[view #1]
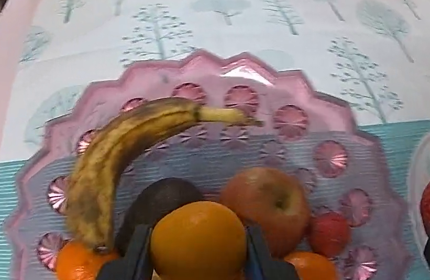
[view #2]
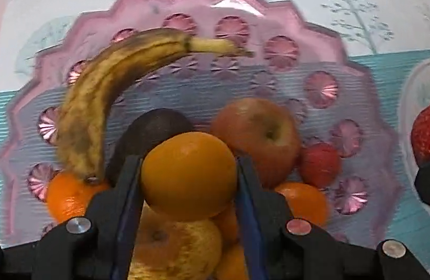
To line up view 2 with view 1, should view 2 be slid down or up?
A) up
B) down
B
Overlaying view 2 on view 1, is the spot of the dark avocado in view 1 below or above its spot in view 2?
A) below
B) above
A
